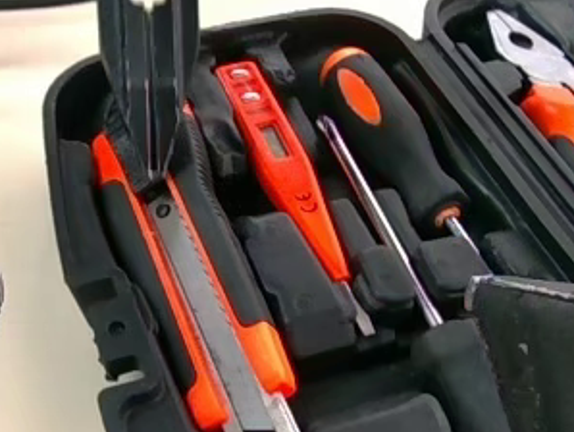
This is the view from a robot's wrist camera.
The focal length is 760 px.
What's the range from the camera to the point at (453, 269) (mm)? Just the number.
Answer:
232
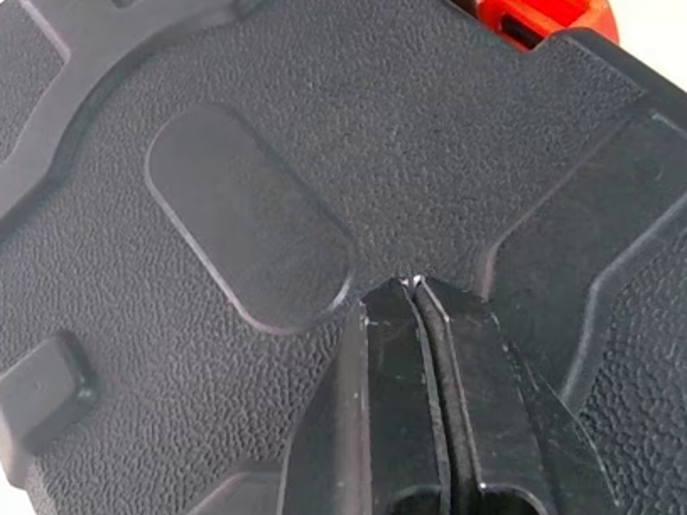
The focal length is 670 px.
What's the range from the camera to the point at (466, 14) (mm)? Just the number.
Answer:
128
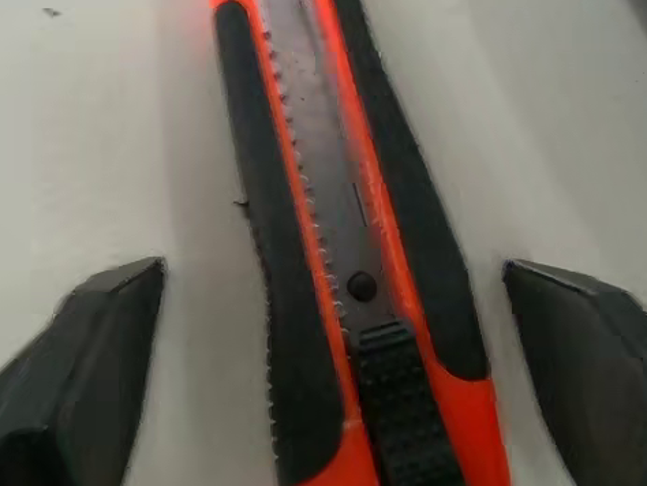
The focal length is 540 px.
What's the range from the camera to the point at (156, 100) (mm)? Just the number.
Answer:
106
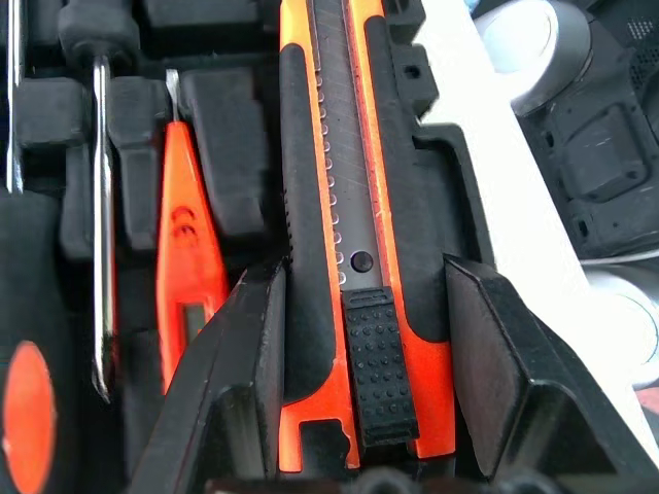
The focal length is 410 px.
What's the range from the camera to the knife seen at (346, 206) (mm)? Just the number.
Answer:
104
